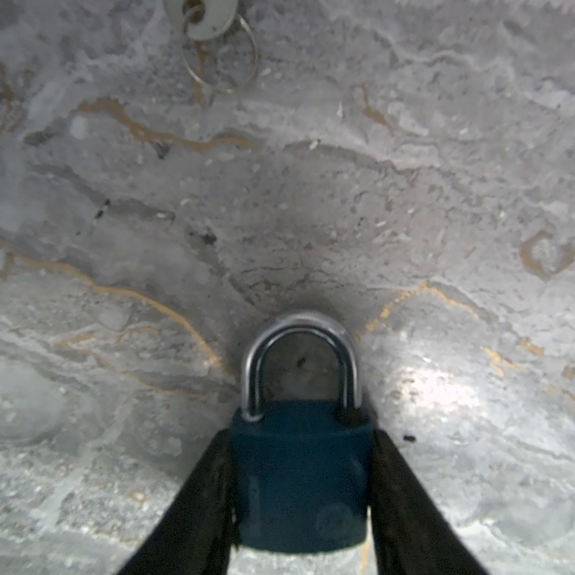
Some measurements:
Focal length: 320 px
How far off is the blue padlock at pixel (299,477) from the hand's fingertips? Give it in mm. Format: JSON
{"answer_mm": 13}
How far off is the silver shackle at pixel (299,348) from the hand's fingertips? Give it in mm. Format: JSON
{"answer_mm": 30}
